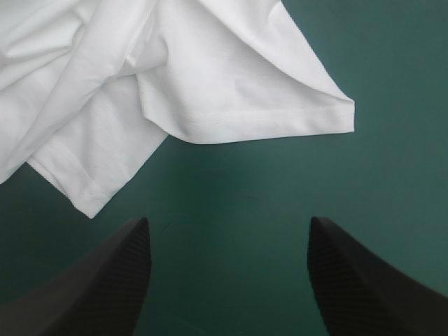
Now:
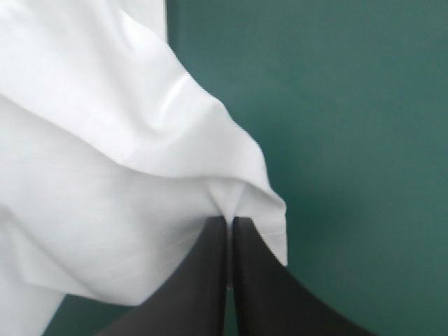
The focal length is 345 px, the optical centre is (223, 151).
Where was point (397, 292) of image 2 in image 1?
[384, 162]
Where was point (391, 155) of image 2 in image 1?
[396, 74]
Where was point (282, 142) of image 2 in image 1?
[333, 55]
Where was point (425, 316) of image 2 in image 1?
[398, 179]
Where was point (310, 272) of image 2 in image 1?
[334, 144]
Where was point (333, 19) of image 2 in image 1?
out of view
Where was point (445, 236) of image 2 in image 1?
[418, 129]
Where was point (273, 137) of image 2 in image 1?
[328, 51]
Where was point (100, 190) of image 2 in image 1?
[223, 61]
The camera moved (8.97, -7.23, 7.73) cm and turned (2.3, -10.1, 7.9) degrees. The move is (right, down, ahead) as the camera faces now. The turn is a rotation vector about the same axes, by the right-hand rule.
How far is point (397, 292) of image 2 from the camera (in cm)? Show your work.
Same point in image 1: (384, 162)
Lens distortion: small
Without the rotation = (384, 162) rotated by (-2.3, 10.1, -7.9) degrees = (467, 149)
Parallax in y = 149 − 292 = -143 px
Pixels from centre = 149 − 151 = -2 px
Depth = (focal length × move down − pixels from centre × move ahead) / parallax = (345 × (-7.23) − (-2) × 7.73) / (-143) = (-2494.35 − (-15.46)) / (-143) = -2478.89 / (-143) = 17.3 cm
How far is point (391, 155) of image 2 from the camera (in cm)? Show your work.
Same point in image 1: (396, 74)
Lens distortion: small
Without the rotation = (396, 74) rotated by (-2.3, 10.1, -7.9) degrees = (465, 51)
Parallax in y = 51 − 155 = -104 px
Pixels from centre = 51 − 151 = -100 px
Depth = (focal length × move down − pixels from centre × move ahead) / parallax = (345 × (-7.23) − (-100) × 7.73) / (-104) = (-2494.35 − (-773)) / (-104) = -1721.35 / (-104) = 16.6 cm
